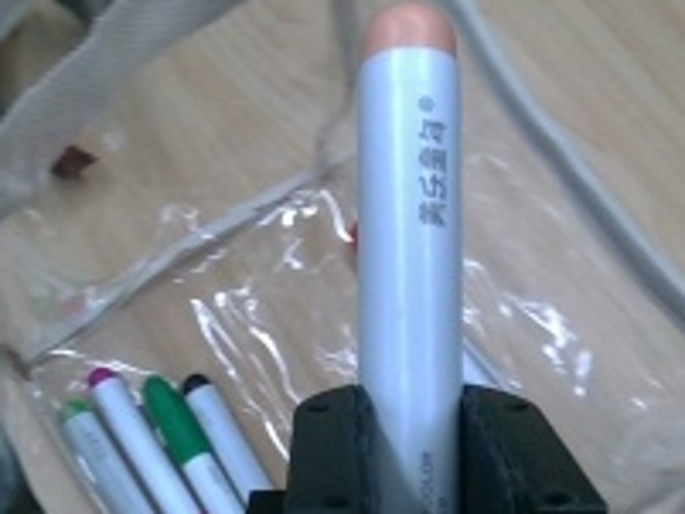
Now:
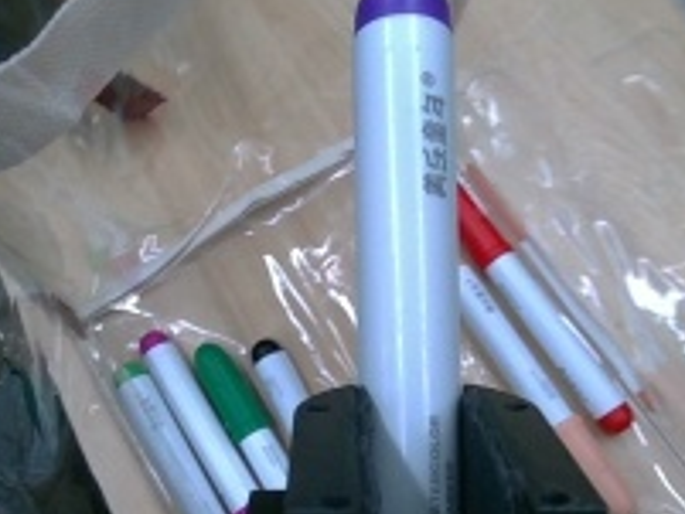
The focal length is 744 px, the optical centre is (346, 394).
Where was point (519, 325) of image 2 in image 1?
hidden
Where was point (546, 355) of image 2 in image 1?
hidden
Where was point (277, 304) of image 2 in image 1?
[205, 343]
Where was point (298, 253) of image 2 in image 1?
[222, 296]
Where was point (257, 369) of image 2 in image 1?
[187, 401]
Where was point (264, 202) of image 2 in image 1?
[189, 253]
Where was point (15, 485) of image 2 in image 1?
out of view
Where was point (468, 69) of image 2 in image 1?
hidden
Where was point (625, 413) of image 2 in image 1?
hidden
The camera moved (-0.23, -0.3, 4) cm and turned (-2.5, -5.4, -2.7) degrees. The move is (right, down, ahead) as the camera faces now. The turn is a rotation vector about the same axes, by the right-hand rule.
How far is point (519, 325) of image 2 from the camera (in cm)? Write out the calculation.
Same point in image 1: hidden, so can't triangulate
Estimated depth ≈ 32.5 cm
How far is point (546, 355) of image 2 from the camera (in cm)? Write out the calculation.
Same point in image 1: hidden, so can't triangulate
Estimated depth ≈ 31.8 cm
